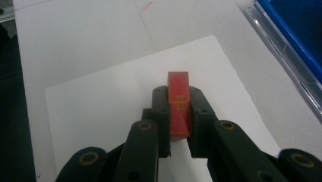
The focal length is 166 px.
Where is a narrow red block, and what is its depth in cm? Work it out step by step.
Pixel: (179, 104)
Endpoints: (177, 71), (181, 139)
Apparent span = √((181 − 177)² + (139 − 71)²) = 68 px
Physical span ≈ 3.8 cm
Distance = focal length × physical span ÷ apparent span = 166 × 3.8 ÷ 68 = 9.3 cm
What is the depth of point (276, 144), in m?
0.12
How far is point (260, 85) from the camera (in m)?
0.13
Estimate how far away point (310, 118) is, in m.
0.12
